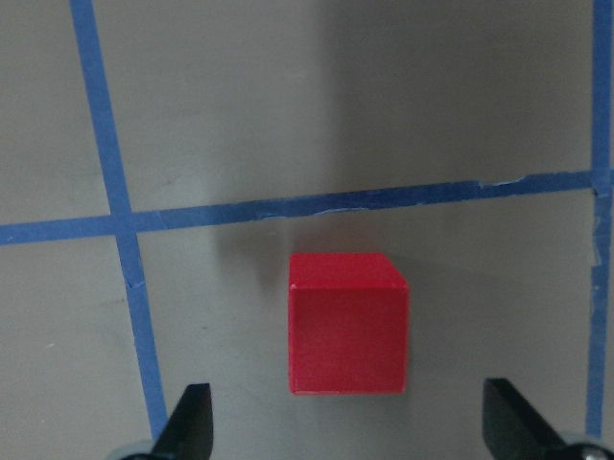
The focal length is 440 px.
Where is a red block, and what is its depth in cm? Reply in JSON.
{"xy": [348, 299], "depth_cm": 17.6}
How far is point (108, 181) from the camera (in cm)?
21.1
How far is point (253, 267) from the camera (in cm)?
22.2
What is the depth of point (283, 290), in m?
0.226
